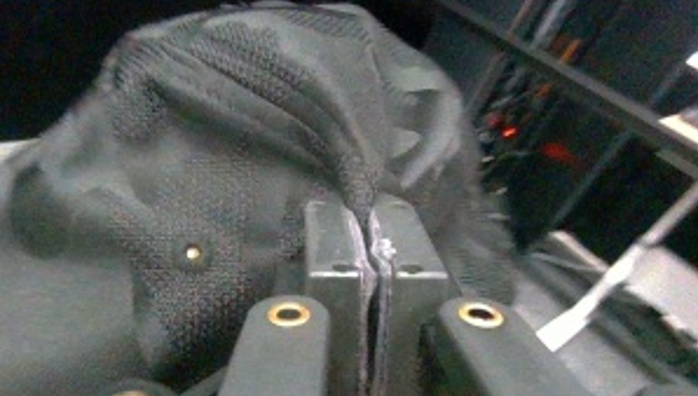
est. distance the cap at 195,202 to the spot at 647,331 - 2202 mm
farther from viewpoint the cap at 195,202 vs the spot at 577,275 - The spot at 577,275
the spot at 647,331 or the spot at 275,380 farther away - The spot at 647,331
